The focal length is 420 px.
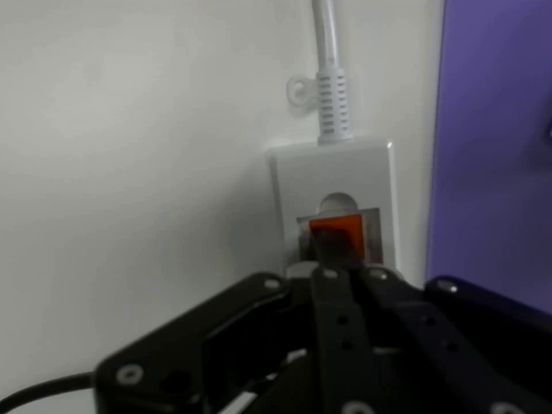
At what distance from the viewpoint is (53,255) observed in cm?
20.5

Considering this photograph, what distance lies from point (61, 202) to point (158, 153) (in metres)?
0.054

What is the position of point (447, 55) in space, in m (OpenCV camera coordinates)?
(0.077, -0.069, 0.196)

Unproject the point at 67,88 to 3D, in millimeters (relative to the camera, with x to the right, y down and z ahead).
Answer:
(-96, -55, 191)

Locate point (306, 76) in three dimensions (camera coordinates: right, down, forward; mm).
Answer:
(14, -60, 195)

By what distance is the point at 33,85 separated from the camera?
0.189m

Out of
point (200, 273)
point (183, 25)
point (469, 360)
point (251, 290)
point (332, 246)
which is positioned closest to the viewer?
point (469, 360)

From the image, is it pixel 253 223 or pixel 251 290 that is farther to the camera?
pixel 253 223

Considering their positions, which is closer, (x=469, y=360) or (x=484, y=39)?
(x=469, y=360)

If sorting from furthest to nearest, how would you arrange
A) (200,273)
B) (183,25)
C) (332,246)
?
1. (200,273)
2. (183,25)
3. (332,246)

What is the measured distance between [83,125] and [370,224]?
0.139 m

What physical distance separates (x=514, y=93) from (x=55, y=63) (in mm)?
211

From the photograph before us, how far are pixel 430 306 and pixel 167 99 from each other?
0.145m

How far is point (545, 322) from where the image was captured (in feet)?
0.355

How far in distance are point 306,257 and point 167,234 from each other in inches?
2.82

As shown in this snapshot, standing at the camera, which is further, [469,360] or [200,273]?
[200,273]

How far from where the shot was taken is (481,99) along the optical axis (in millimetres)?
201

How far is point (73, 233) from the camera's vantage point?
0.204m

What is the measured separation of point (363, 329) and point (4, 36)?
0.648 ft

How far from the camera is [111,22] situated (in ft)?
0.611

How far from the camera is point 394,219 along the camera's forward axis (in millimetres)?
185

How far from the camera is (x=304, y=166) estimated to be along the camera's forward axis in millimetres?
176

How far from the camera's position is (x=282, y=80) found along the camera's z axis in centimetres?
19.5
